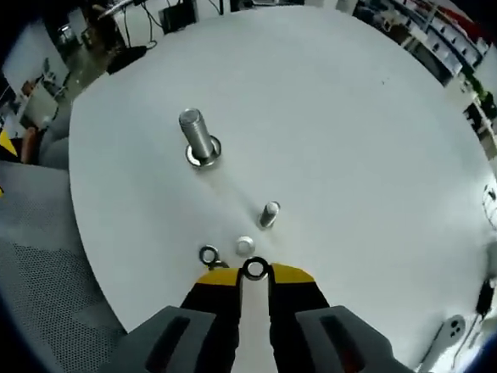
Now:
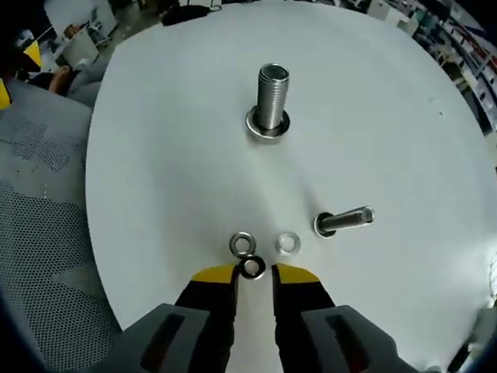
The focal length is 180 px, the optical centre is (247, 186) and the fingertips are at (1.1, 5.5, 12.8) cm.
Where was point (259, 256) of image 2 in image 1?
[223, 261]
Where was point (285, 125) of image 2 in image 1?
[217, 150]
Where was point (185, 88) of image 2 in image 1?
[137, 136]
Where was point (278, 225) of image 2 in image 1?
[232, 232]
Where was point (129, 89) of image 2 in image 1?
[93, 147]
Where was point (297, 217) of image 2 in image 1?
[245, 221]
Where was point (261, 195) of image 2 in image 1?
[213, 211]
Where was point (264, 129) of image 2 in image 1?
[202, 158]
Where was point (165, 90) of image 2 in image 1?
[123, 141]
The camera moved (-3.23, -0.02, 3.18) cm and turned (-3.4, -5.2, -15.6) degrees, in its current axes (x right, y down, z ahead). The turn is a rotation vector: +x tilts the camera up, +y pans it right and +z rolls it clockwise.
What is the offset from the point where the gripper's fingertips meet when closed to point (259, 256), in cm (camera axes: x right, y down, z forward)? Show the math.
Match in image 1: (223, 261)
Lens distortion: too large to triangulate
Estimated depth ≈ 12.6 cm
Right of the camera ≈ 0.9 cm
Down from the camera ≈ 5.2 cm
From the fingertips = (right, down, depth) − fingertips = (0.9, 5.2, 12.6) − (1.1, 5.5, 12.8) = (-0.2, -0.3, -0.2) cm
Is that point where the fingertips would close? yes
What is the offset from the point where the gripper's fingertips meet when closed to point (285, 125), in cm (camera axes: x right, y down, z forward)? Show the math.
Match in image 1: (217, 150)
Lens distortion: too large to triangulate
Estimated depth ≈ 14.0 cm
Right of the camera ≈ 3.1 cm
Down from the camera ≈ -5.1 cm
From the fingertips = (right, down, depth) − fingertips = (3.1, -5.1, 14.0) − (1.1, 5.5, 12.8) = (2.0, -10.6, 1.2) cm
Is that point where the fingertips would close? no
